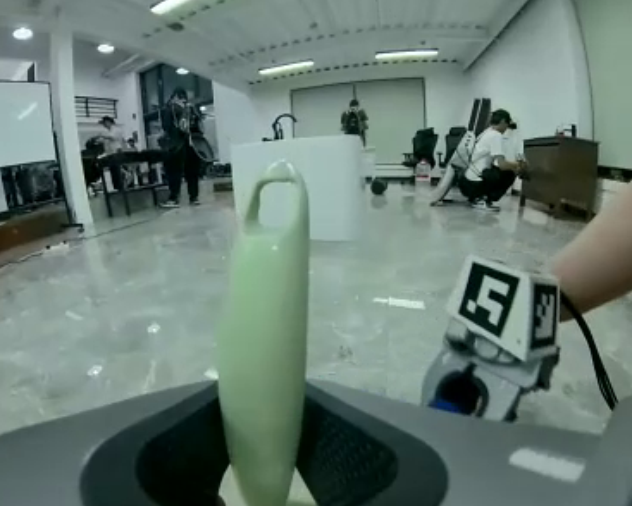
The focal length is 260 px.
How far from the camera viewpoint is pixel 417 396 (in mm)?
454

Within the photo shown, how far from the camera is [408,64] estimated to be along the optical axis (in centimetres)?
548.6

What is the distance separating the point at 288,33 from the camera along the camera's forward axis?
12.400ft

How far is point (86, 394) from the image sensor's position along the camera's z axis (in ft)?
1.223

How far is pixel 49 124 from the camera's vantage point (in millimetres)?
1602

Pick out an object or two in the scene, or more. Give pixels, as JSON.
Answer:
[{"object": "whiteboard", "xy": [2, 126]}]

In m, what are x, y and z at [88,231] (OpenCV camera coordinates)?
(-2.237, -0.229, 1.967)

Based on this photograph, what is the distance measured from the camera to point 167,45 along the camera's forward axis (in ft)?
10.722

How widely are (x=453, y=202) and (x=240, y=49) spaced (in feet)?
14.987

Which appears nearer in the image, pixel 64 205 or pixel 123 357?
pixel 123 357

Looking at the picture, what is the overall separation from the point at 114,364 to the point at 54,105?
135.31 inches

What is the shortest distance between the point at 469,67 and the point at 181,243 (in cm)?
725.5

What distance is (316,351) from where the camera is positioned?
1.912ft

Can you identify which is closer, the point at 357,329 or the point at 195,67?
the point at 357,329

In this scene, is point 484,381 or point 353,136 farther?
point 353,136

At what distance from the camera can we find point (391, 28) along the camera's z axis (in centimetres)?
380.6

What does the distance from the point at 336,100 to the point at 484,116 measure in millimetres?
3320

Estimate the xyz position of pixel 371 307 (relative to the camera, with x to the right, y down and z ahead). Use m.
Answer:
(0.168, 0.162, 0.780)
